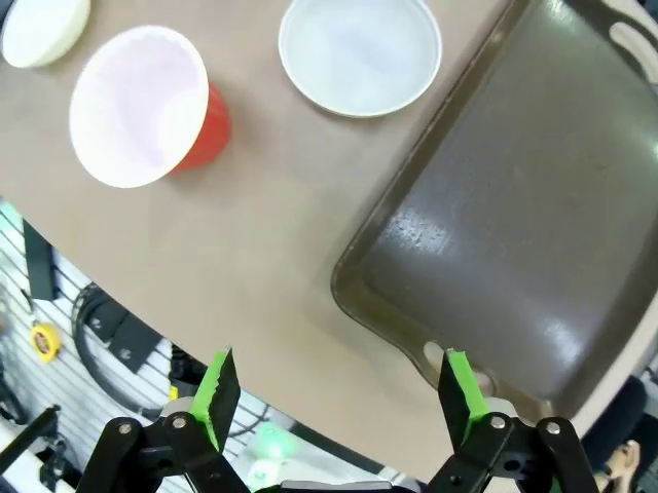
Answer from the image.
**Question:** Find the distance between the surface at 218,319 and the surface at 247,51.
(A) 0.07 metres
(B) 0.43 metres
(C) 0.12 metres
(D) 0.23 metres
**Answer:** D

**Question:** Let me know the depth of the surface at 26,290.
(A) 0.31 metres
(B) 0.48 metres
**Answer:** B

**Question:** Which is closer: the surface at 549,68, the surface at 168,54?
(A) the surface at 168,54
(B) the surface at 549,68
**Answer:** A

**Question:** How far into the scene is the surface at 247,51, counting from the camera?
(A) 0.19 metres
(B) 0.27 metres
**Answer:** B

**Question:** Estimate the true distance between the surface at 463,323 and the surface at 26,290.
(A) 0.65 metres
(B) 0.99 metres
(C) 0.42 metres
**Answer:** A

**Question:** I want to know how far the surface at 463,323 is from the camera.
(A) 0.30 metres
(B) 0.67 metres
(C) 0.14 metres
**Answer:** A

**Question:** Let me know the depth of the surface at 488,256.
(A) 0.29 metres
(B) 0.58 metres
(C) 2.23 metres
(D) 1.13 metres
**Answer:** A

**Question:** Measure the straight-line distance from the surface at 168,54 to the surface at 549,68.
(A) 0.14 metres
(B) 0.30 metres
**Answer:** B

